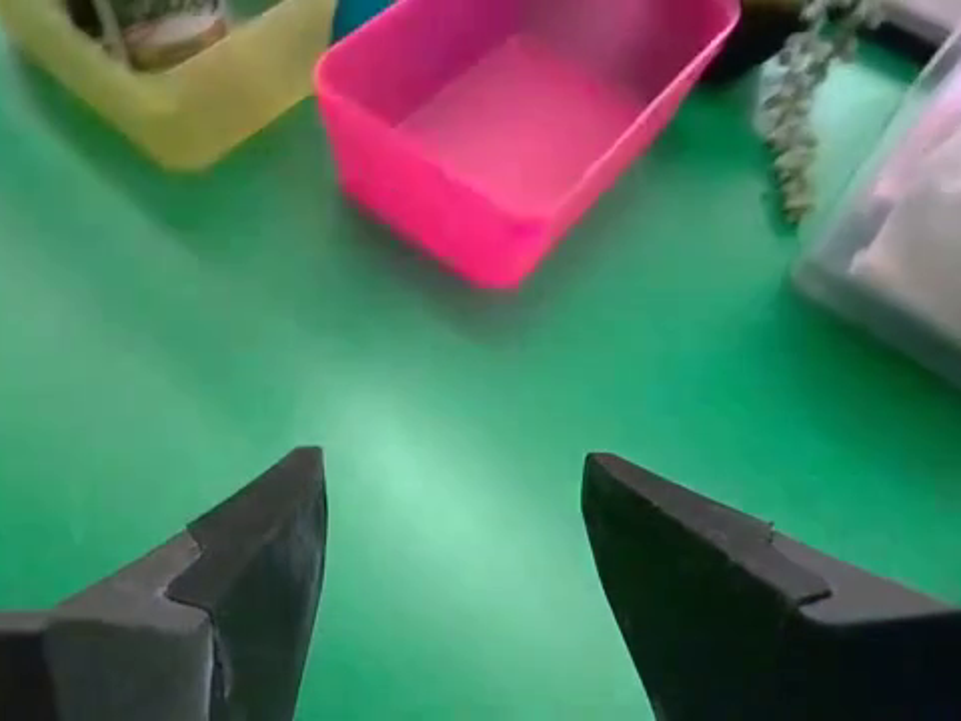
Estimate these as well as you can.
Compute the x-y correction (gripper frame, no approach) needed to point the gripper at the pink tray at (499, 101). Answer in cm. Move 4.5cm to the right and 6.4cm up.
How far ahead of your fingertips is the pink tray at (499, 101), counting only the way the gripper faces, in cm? Approx. 29.6cm.
